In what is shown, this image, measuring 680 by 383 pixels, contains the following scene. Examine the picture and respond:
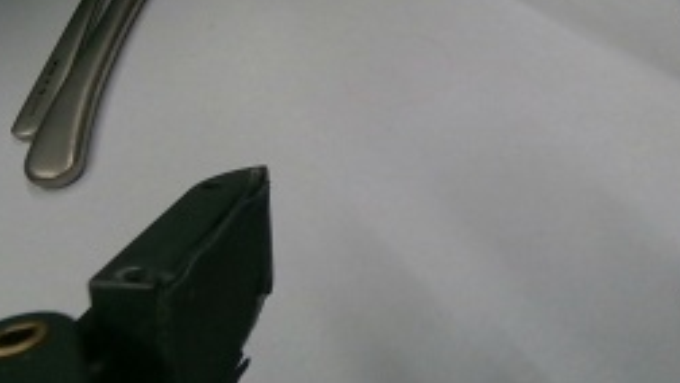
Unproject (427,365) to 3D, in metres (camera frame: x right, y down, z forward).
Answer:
(0.021, 0.041, 0.138)

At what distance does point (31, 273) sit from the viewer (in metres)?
0.18

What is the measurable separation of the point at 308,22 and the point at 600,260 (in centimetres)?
14.7

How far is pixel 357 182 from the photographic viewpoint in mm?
178

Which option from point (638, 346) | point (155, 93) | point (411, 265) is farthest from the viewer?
point (155, 93)

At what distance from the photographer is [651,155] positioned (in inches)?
6.26

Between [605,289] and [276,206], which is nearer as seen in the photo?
[605,289]

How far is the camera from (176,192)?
0.627 ft

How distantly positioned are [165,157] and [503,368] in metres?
0.13

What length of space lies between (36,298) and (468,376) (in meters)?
0.12

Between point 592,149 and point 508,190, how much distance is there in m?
0.03

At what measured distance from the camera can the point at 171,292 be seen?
0.217 feet

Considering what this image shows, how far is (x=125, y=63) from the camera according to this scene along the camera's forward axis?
0.788 ft

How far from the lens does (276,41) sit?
0.755 ft

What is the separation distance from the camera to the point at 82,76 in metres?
0.23

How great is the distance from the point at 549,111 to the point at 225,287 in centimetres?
13.3

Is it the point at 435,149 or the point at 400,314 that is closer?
the point at 400,314

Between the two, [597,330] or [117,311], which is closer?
[117,311]

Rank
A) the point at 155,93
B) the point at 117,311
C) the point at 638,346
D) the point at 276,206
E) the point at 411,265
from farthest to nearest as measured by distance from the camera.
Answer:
the point at 155,93 → the point at 276,206 → the point at 411,265 → the point at 638,346 → the point at 117,311

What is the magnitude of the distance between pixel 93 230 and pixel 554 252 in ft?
0.44

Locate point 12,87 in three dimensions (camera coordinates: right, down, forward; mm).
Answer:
(-125, -41, 244)

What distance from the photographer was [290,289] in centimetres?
16.0

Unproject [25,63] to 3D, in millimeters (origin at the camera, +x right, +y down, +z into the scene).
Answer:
(-125, -52, 253)
